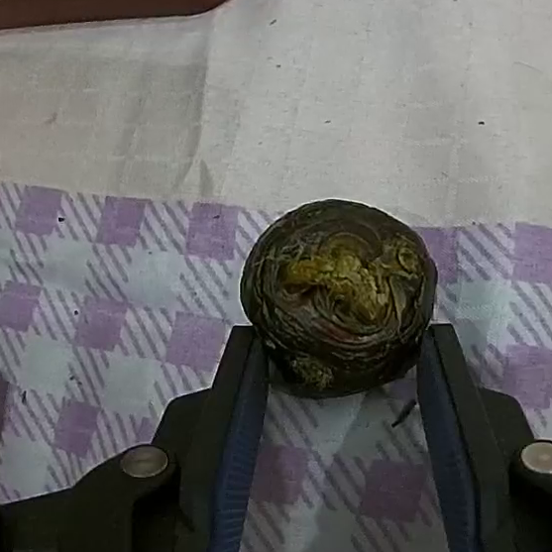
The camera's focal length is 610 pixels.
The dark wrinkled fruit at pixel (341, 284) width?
3.6 centimeters
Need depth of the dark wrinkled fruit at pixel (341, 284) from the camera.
11.1 centimeters
